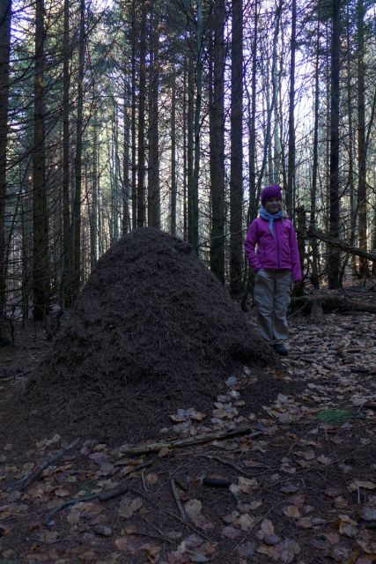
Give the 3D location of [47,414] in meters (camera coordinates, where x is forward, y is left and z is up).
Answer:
(3.82, 1.38, -1.30)

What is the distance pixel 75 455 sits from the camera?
3248 millimetres

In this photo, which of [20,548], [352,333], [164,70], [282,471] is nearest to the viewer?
[20,548]

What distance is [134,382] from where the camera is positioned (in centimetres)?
379

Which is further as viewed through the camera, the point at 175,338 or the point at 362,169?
the point at 362,169

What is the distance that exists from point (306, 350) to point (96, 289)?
316 centimetres

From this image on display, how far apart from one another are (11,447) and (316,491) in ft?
8.64

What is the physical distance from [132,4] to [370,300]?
12.7 metres

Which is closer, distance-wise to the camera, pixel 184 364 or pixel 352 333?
pixel 184 364

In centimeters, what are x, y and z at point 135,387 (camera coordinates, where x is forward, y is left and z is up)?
(377, 51, -102)

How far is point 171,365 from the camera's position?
12.7ft

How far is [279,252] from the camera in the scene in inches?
202

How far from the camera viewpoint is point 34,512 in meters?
2.67

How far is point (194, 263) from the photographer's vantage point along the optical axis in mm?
4883

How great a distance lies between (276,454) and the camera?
297cm

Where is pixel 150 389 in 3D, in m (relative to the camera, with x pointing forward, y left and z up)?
(3.74, 0.36, -1.04)

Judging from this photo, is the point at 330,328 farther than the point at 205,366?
Yes

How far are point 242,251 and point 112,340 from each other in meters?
7.30

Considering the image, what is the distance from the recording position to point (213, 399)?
377cm

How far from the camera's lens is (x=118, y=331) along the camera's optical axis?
4.10 m

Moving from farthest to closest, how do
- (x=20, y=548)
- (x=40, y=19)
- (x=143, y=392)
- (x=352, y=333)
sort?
1. (x=352, y=333)
2. (x=40, y=19)
3. (x=143, y=392)
4. (x=20, y=548)

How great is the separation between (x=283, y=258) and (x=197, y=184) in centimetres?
222

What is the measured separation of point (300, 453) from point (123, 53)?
14966 mm
